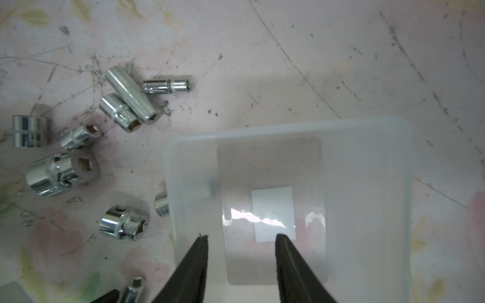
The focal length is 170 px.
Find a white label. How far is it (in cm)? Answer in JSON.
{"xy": [272, 212], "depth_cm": 15.2}
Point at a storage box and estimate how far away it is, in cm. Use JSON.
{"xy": [288, 126], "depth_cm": 14.5}
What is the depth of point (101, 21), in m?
0.148
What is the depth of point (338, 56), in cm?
13.7
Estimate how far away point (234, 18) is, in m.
0.140
